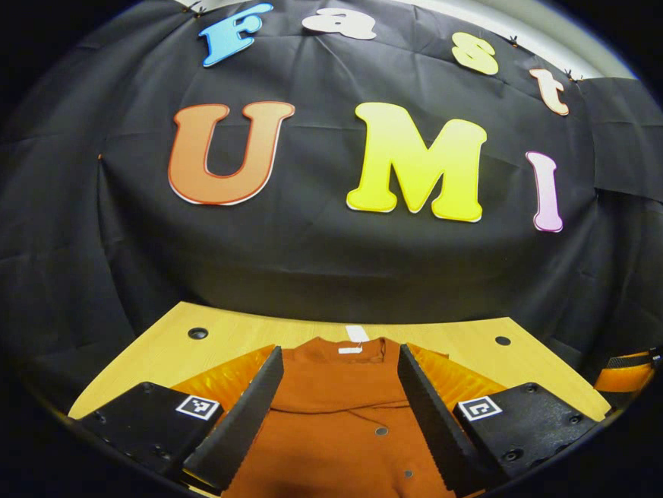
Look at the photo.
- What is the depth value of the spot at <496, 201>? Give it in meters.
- 0.504 meters.
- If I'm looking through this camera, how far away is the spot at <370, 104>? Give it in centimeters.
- 45.7 centimeters.
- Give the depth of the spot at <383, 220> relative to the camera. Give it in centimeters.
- 51.6 centimeters.
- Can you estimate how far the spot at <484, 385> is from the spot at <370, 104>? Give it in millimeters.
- 585 millimeters.
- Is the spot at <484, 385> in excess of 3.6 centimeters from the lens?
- Yep.
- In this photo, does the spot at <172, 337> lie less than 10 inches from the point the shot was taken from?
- Nope.
